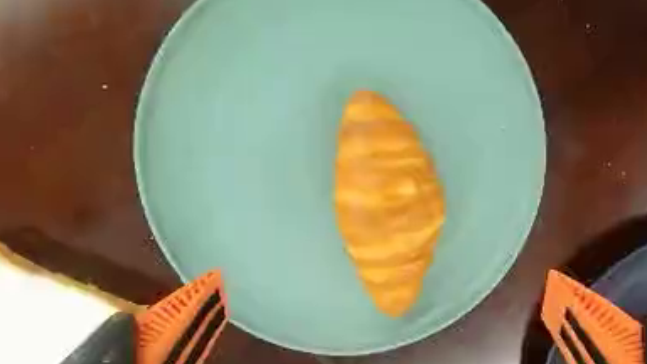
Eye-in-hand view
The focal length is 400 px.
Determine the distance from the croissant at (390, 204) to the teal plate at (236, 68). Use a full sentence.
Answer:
The straight-line distance between the croissant at (390, 204) and the teal plate at (236, 68) is 12.5 cm.
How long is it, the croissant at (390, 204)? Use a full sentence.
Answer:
The longest side of the croissant at (390, 204) is approximately 13.4 cm.
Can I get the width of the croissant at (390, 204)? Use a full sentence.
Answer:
The croissant at (390, 204) has a width of 6.6 cm.
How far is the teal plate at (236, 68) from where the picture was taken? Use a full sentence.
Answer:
The image puts the teal plate at (236, 68) at a depth of 24.2 cm.
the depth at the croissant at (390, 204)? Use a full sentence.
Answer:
The croissant at (390, 204) has a depth from the camera of 23.0 cm.
